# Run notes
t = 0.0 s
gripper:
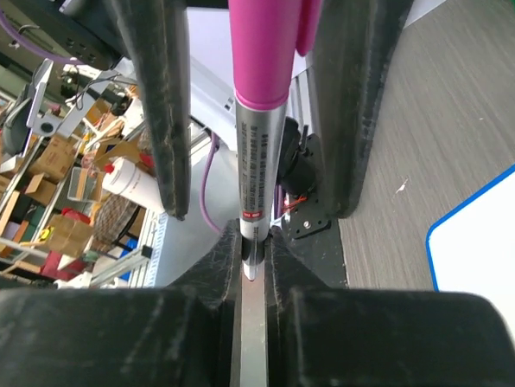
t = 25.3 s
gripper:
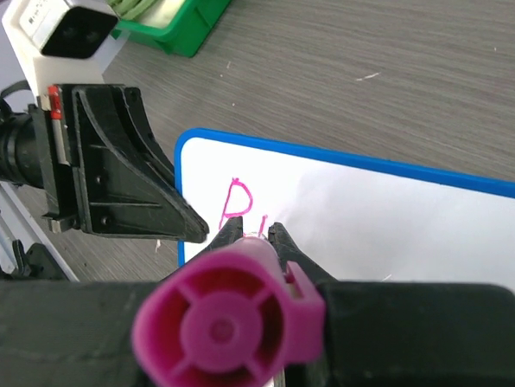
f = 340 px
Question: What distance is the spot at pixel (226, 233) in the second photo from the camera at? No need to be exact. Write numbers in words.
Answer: thirteen centimetres

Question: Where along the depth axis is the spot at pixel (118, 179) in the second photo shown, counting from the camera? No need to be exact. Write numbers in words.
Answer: twenty-three centimetres

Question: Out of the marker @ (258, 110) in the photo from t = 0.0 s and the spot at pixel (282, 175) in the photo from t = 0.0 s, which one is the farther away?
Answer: the spot at pixel (282, 175) in the photo from t = 0.0 s

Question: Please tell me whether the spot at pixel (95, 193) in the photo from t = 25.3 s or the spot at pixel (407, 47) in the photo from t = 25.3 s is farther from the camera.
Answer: the spot at pixel (407, 47) in the photo from t = 25.3 s

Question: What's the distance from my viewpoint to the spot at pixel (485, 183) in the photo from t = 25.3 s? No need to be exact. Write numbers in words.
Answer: fourteen centimetres

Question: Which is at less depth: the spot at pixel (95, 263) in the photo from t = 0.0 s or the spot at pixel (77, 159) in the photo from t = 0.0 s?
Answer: the spot at pixel (95, 263) in the photo from t = 0.0 s

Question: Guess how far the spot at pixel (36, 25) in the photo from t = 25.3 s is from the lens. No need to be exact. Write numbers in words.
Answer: twenty centimetres

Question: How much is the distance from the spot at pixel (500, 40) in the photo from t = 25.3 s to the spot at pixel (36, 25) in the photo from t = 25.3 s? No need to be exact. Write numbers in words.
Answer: thirty-seven centimetres

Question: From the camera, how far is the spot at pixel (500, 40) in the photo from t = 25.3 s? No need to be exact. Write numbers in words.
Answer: thirty centimetres

